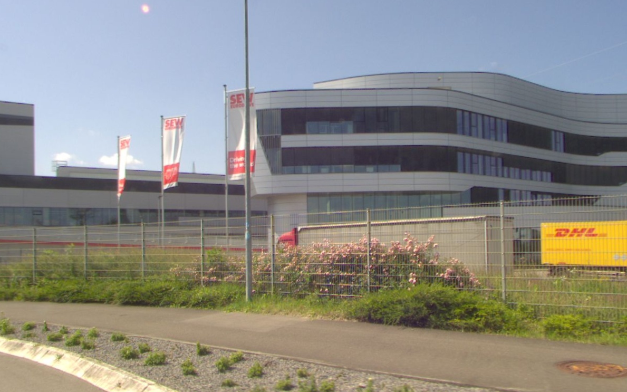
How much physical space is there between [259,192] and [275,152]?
4.40m

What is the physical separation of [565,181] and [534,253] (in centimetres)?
6901

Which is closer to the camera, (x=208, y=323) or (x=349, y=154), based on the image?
(x=208, y=323)

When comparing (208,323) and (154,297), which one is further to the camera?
(154,297)

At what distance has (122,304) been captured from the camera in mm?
12653

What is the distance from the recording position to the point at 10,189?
242 ft

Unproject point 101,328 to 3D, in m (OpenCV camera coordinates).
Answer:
(-3.82, 2.30, 9.11)

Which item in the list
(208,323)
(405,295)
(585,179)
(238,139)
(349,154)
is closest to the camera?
(405,295)

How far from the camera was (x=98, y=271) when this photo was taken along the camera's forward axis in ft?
48.4

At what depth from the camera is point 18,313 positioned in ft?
38.6

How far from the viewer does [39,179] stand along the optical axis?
248 ft

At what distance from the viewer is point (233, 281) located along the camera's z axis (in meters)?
11.9

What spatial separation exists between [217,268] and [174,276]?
50.3 inches

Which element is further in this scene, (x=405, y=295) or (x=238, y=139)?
(x=238, y=139)

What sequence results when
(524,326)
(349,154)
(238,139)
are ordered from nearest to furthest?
1. (524,326)
2. (238,139)
3. (349,154)

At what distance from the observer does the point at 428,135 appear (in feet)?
184

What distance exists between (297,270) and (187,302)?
2.67 metres

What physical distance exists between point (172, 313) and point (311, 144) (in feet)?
149

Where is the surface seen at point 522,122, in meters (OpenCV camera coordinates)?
(25.57, -8.67, 64.90)

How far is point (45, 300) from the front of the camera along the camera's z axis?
14.2m

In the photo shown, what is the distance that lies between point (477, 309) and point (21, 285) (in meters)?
13.4

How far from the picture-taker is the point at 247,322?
30.1 feet

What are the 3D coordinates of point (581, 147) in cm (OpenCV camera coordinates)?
(3726, -641, 7357)
